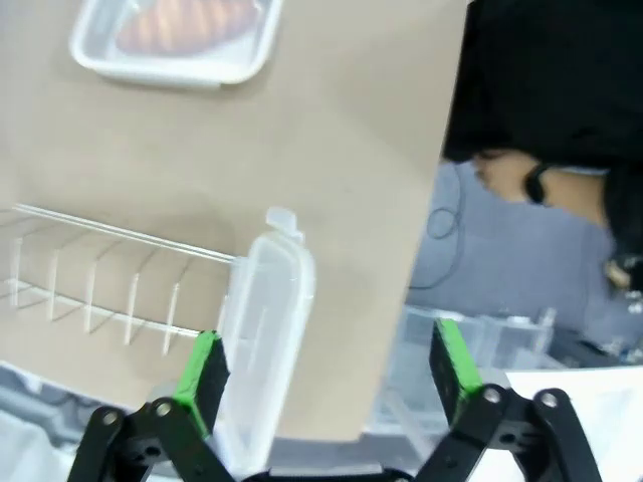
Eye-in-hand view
depth from camera for the point at [242, 454]
Give it in inches. A rough figure will do. Reply in plain English. -> Roughly 10 in.
Depth reading at the point at [595, 142] in inches? A rough figure will do. Reply in plain English. -> Roughly 13 in from the viewpoint.
What's the distance from my viewpoint to the point at [263, 126] in inches? A rough figure will do. Reply in plain English. -> It's about 14 in away.
